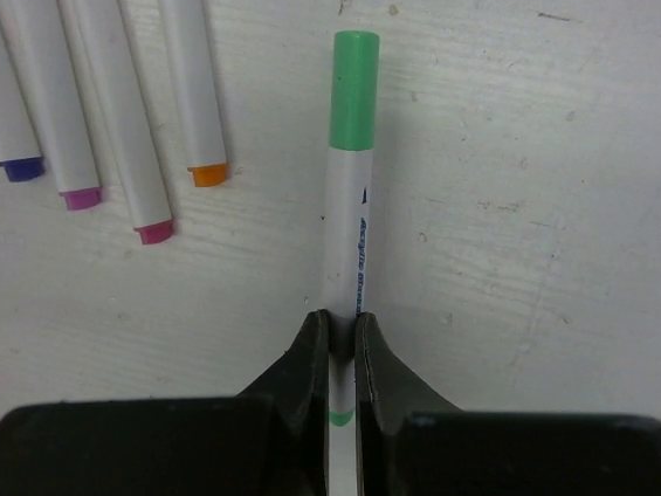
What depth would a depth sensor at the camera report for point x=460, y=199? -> 152 mm
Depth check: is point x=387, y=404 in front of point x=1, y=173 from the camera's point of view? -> yes
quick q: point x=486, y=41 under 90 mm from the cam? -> no
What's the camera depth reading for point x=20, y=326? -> 181 mm
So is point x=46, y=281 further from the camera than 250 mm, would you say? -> no
